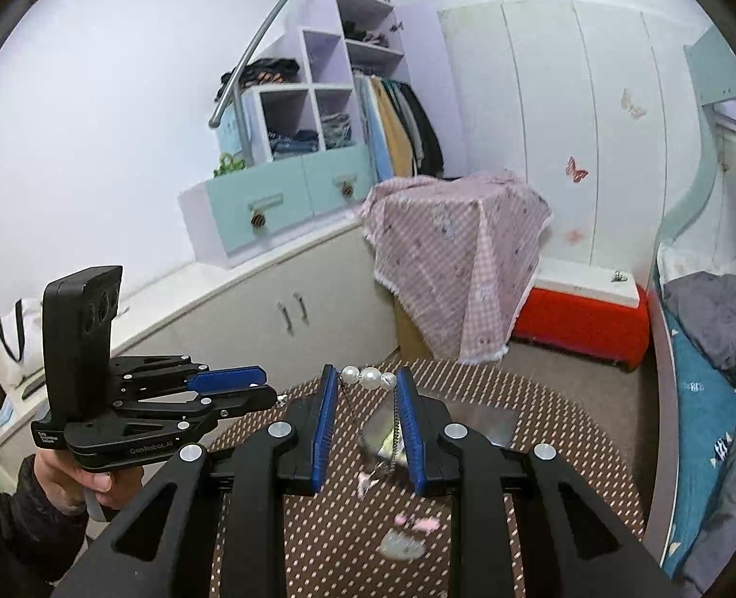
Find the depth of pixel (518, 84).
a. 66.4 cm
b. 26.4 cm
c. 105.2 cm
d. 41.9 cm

c. 105.2 cm

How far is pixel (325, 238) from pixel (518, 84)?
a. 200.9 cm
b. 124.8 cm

b. 124.8 cm

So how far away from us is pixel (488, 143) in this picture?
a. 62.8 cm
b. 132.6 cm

b. 132.6 cm

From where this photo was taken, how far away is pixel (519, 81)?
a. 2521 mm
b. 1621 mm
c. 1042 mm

c. 1042 mm

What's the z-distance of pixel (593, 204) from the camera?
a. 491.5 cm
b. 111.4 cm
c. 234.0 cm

b. 111.4 cm

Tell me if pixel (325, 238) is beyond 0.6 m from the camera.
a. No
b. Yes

b. Yes

